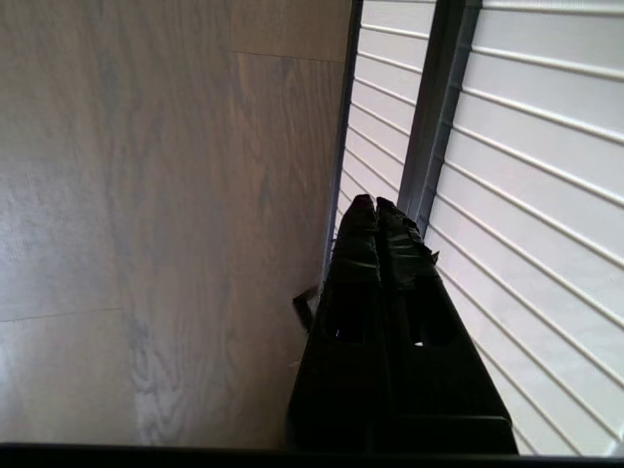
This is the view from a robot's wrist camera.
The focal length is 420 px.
[INFO] the handle located at (435, 110) z-depth: 22 centimeters
[INFO] far object the point at (57, 32) vs the point at (571, 171): the point at (57, 32)
[INFO] depth reading for the point at (90, 240): 49 centimeters
[INFO] farther from viewpoint the point at (597, 104) vs the point at (225, 67): the point at (225, 67)
[INFO] the point at (39, 299) distance to camera: 51 centimeters
[INFO] depth at the point at (138, 155): 46 centimeters
